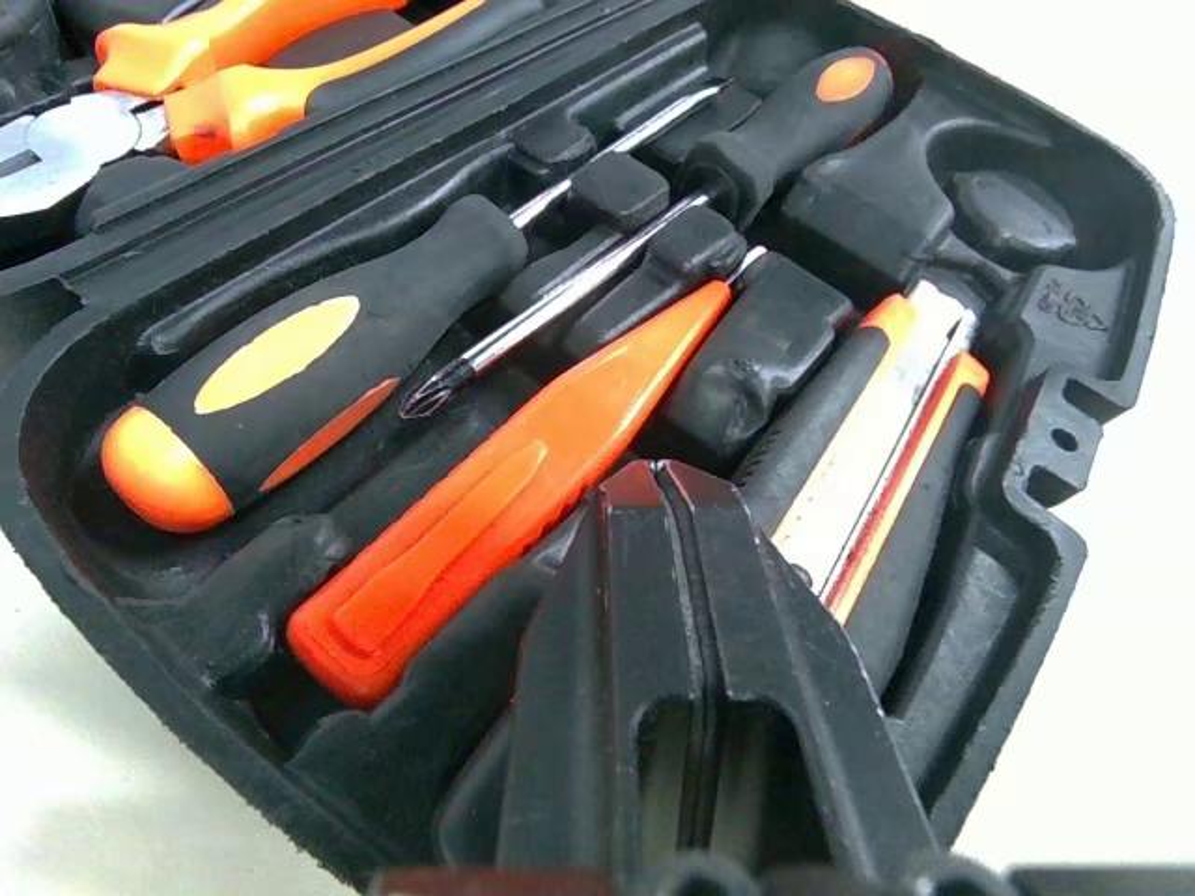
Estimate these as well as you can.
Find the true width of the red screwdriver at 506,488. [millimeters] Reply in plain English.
For the red screwdriver at 506,488, the width is 17 mm.
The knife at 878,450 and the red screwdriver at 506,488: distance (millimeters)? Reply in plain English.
A straight line from the knife at 878,450 to the red screwdriver at 506,488 would be 65 mm long.
